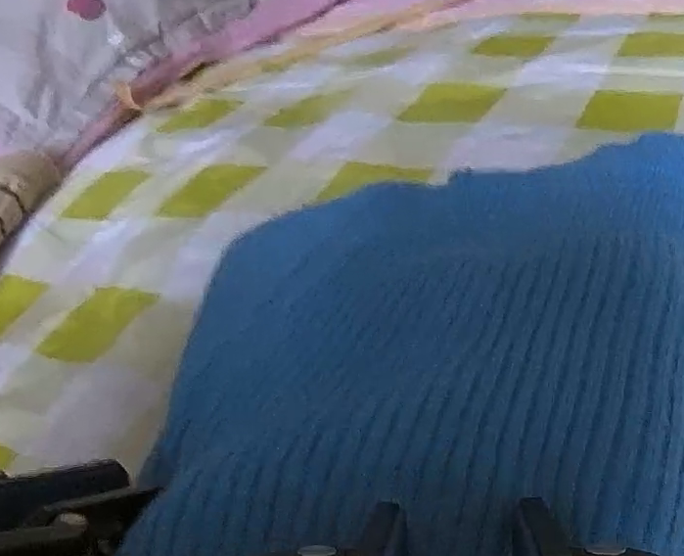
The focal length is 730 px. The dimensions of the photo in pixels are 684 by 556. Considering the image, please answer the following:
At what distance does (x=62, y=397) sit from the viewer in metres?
0.325

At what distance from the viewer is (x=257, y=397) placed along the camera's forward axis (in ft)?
0.628

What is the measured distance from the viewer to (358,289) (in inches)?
8.52

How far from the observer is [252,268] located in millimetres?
250

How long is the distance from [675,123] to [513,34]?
0.225 m

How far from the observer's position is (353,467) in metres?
0.154

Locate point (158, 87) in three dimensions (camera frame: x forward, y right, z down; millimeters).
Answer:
(646, -173, -175)

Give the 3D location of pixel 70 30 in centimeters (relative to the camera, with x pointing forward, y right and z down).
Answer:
(61.2, -25.3, -22.6)

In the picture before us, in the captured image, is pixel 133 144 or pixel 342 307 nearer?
pixel 342 307

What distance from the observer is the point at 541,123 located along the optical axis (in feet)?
1.312

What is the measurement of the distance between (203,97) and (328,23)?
219 millimetres

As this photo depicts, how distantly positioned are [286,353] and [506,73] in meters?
0.339

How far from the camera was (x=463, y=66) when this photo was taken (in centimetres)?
50.2

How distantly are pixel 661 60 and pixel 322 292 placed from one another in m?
0.338

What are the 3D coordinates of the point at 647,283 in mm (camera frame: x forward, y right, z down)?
(193, 85, 1)

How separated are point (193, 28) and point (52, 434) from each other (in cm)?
51.3

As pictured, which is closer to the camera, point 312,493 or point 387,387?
point 312,493

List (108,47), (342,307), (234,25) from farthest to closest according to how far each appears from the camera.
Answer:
(234,25), (108,47), (342,307)

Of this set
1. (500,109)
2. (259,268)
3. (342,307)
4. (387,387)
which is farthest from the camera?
(500,109)

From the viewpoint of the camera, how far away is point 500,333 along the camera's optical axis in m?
0.182

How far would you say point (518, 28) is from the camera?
1.853 ft

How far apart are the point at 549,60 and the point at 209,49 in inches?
14.69

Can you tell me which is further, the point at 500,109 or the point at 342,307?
the point at 500,109
